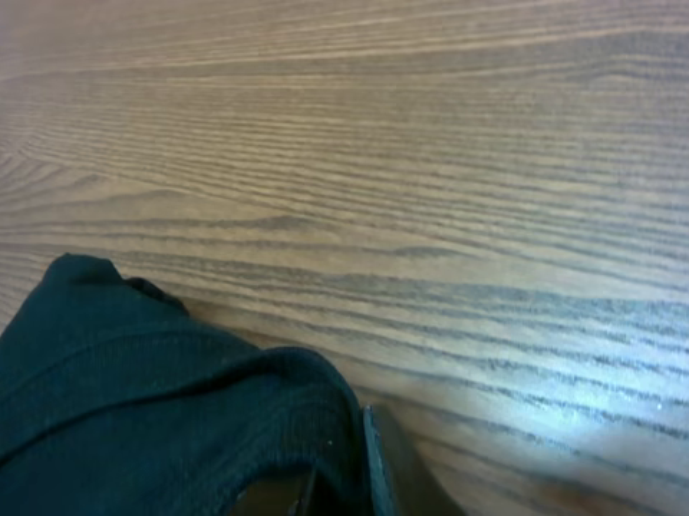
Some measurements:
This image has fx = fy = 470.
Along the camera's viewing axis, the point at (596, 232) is 0.16 m out.
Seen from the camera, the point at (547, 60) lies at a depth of 0.19 m.
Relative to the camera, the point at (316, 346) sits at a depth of 0.19 m.
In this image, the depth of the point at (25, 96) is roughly 0.44 m.
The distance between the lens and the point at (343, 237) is 0.20 m.
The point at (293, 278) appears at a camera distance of 0.21 m.
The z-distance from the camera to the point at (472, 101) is 0.20 m.
